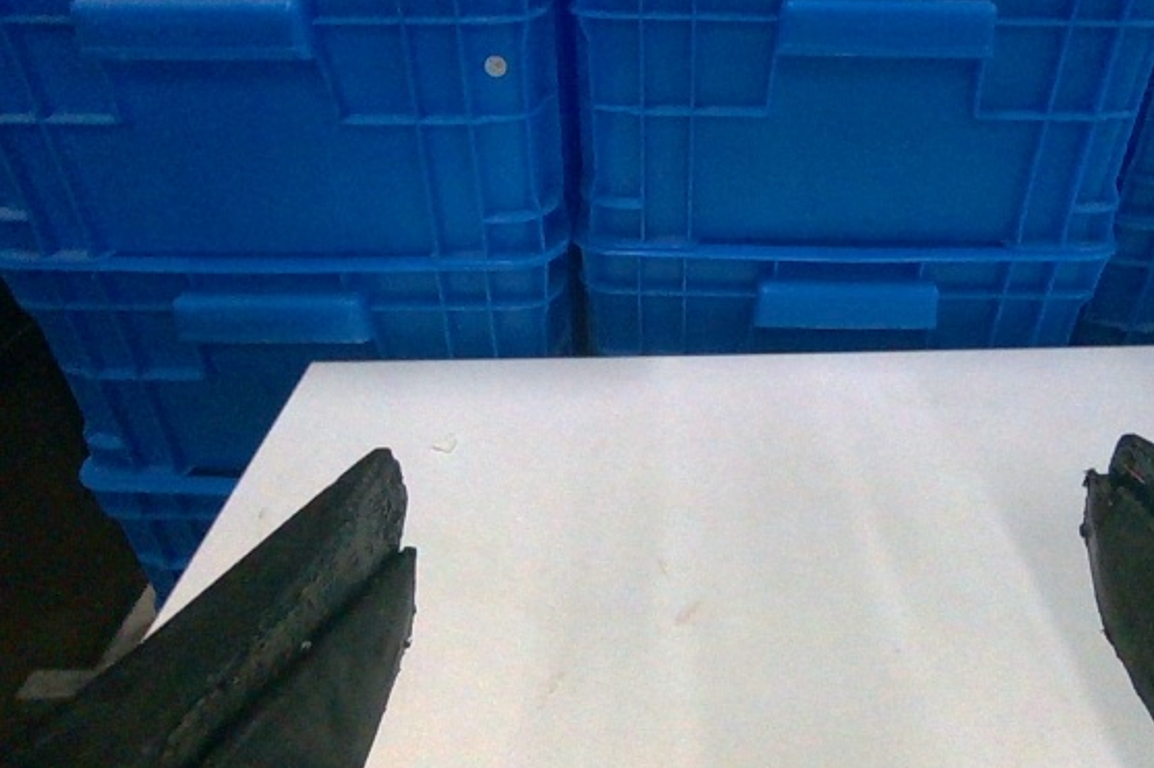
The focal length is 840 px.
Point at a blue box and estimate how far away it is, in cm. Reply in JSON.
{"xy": [738, 299], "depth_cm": 49.3}
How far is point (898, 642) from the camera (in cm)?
31.6
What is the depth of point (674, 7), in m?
0.41
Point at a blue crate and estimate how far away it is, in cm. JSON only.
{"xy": [918, 77], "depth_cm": 42.9}
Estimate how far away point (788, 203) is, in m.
0.47
